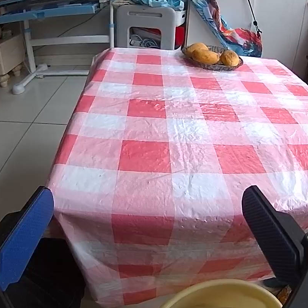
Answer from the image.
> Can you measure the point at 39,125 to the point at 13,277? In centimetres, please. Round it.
About 108 centimetres.
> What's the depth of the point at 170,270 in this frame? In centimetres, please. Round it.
About 28 centimetres.
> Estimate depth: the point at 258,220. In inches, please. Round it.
About 4 inches.
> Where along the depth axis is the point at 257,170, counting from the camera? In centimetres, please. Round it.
About 25 centimetres.
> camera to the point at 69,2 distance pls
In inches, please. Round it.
About 36 inches.
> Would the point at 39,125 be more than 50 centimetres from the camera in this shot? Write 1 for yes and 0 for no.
1
